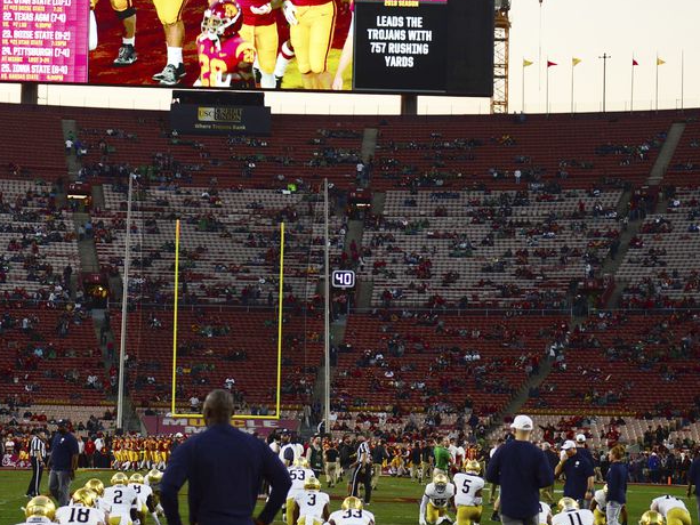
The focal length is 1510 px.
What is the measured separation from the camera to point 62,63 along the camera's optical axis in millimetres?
57518

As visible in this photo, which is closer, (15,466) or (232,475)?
(232,475)

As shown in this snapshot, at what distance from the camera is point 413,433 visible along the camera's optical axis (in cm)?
5108

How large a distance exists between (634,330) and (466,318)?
644cm

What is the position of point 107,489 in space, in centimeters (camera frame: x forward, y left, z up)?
(2218, 358, -335)

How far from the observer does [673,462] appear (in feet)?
148

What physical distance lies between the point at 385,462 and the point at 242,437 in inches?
1572

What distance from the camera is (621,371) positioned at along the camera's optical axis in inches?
2166

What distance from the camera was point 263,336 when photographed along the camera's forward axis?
58.5 meters

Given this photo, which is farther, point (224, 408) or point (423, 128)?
point (423, 128)

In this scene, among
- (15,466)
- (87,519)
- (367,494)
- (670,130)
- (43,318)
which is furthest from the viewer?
(670,130)

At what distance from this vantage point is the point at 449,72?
59139 mm

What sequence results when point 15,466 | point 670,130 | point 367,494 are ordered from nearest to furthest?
point 367,494 < point 15,466 < point 670,130

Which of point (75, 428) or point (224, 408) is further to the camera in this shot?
point (75, 428)

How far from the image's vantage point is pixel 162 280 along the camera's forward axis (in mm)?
59903

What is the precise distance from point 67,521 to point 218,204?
48838mm

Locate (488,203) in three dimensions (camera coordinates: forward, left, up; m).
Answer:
(64.92, -5.92, 2.53)

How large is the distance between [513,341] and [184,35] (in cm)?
1718

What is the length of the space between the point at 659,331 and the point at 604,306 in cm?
265

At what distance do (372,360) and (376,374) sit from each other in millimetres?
1053

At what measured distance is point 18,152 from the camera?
6663cm

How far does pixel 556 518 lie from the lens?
61.6ft

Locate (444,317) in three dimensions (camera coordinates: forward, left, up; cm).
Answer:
(5931, -371, -217)
